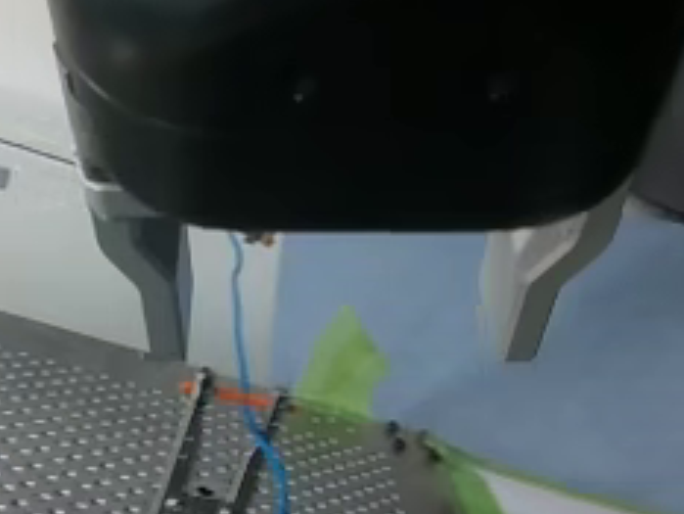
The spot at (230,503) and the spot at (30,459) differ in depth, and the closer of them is the spot at (230,503).
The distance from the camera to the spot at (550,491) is seventy-five centimetres.
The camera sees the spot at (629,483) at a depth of ninety centimetres.
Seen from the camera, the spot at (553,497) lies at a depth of seventy-four centimetres.
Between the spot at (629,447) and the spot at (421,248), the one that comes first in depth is the spot at (629,447).
